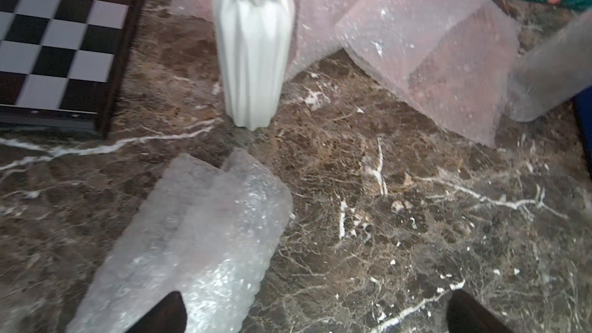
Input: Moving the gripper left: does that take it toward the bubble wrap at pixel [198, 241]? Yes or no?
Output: yes
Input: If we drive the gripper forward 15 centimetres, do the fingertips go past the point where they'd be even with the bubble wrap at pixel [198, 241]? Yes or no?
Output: yes
